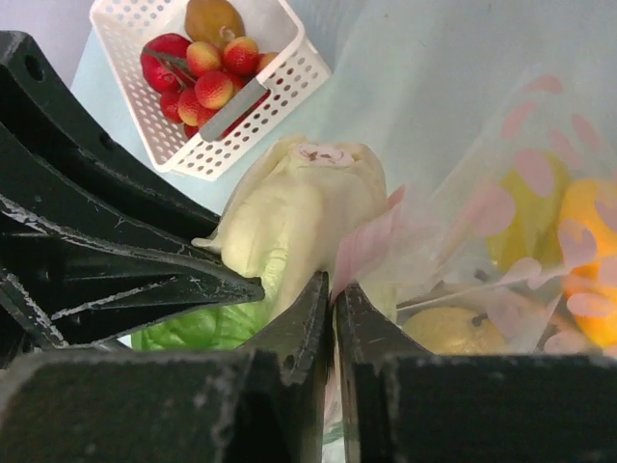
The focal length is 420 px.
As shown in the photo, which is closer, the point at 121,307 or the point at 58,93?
the point at 58,93

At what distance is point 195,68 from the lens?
0.437m

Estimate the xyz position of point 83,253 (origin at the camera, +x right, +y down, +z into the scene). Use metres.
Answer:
(-0.079, 0.008, 0.149)

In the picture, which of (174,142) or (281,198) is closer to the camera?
(281,198)

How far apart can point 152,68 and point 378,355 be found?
514mm

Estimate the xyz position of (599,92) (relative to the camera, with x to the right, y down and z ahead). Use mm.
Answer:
(240, -115, 325)

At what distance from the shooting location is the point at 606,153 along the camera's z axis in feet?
1.030

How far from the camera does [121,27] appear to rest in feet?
1.890

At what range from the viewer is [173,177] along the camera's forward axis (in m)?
0.547

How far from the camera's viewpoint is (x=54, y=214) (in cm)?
12.4

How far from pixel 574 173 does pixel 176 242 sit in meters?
0.313

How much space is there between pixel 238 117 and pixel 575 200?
31.1 cm

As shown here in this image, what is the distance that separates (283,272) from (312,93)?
35.2 cm

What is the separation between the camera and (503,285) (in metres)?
0.323

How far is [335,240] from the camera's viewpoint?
0.146 m

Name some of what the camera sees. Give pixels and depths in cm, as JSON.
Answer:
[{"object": "zip-top bag", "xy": [538, 174], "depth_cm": 32.6}, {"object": "basket", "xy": [297, 68], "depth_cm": 41.7}]

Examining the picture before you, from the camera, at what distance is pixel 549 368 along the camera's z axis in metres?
0.033

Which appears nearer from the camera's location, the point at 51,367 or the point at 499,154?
the point at 51,367
